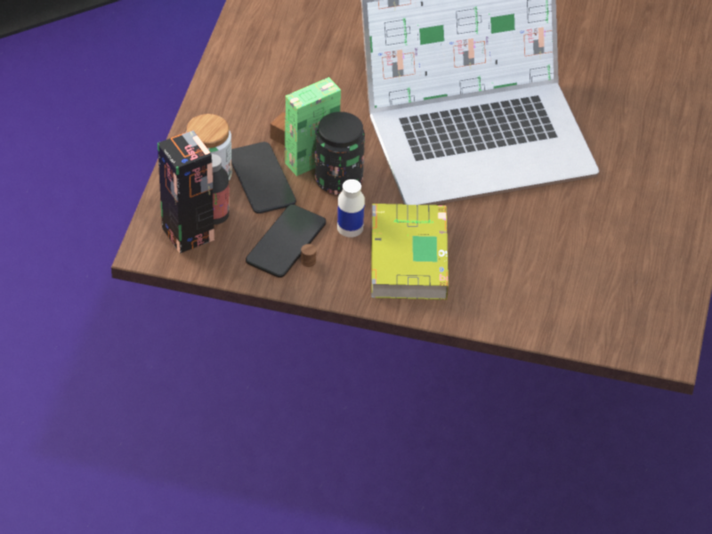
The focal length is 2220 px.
From the spot at (350, 127) to the cylinder at pixel (308, 255) it is 0.24 meters.
From the laptop at pixel (470, 98) to the phone at pixel (286, 240) it is 0.48 meters.
From the jar at pixel (339, 151) to the spot at (165, 522) it is 0.88 meters.
From the spot at (392, 52) to the spot at (563, 179) it is 0.38 meters.
From the spot at (171, 102) to the spot at (349, 480) it is 1.12 meters.
Relative to the camera, the laptop at pixel (470, 98) sits at a depth of 4.00 meters.
Looking through the camera, the jar at pixel (339, 151) is about 3.76 meters away.
